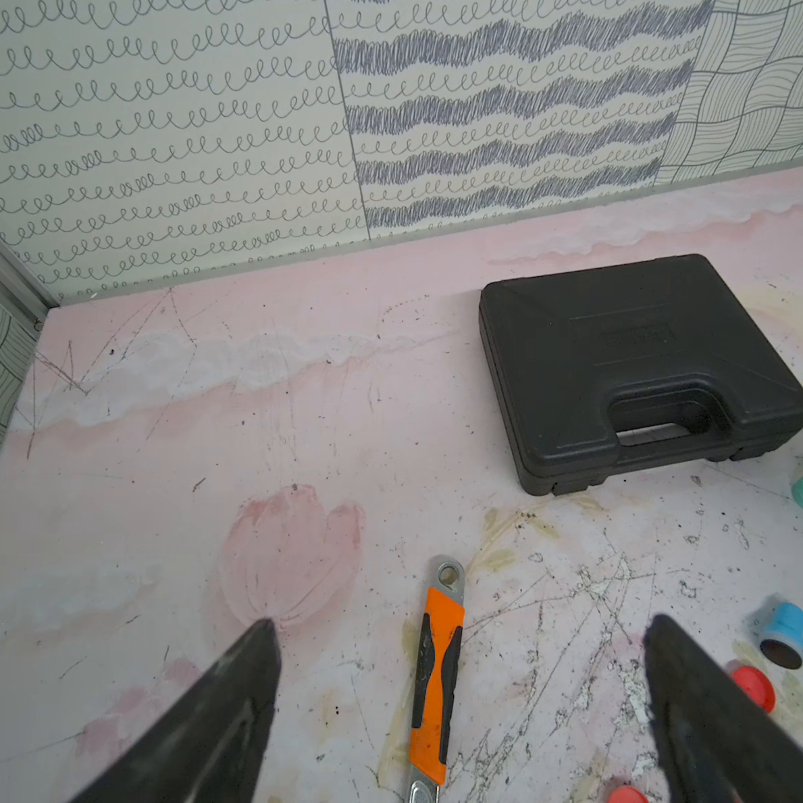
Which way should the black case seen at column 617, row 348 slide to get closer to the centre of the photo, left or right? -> left
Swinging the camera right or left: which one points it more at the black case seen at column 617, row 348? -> right
